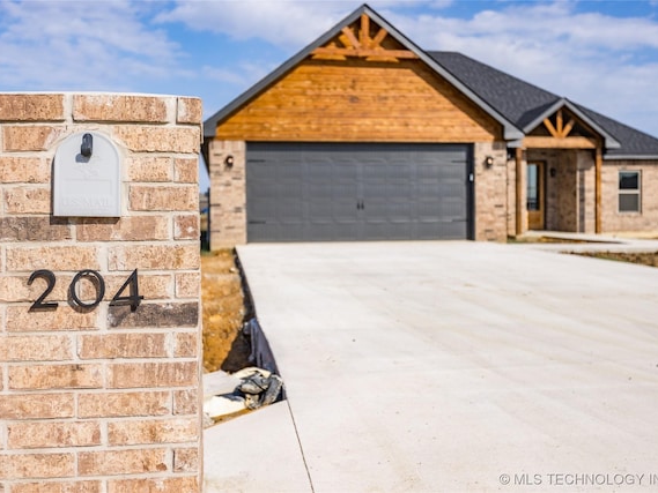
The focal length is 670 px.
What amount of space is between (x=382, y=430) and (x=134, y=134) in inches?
88.2

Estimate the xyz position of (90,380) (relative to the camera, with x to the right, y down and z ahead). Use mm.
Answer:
(-933, 526, 2650)

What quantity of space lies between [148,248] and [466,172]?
1643cm

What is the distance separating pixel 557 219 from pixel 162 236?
21.8 meters

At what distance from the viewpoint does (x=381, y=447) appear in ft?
11.9

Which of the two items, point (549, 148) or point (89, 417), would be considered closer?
point (89, 417)

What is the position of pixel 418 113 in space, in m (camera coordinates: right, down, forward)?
(2.38, -3.56, 17.95)

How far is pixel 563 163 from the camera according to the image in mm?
22250

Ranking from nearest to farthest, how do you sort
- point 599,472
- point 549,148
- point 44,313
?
point 44,313 < point 599,472 < point 549,148

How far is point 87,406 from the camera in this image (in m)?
2.65

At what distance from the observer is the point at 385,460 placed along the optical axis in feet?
11.4

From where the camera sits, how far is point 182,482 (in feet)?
8.91

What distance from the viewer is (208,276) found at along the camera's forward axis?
12.3 meters

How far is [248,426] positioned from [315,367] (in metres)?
1.28

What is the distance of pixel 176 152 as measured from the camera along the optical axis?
2.66m

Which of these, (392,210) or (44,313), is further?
(392,210)

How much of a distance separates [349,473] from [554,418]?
149 centimetres

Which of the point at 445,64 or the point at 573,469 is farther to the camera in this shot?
the point at 445,64

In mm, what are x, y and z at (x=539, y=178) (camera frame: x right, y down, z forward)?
(7190, -2332, 22854)

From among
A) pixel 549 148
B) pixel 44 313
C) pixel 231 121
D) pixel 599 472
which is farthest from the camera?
pixel 549 148

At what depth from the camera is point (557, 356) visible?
18.5ft

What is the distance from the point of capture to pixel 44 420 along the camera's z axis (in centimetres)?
263

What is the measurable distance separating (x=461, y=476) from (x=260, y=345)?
356cm
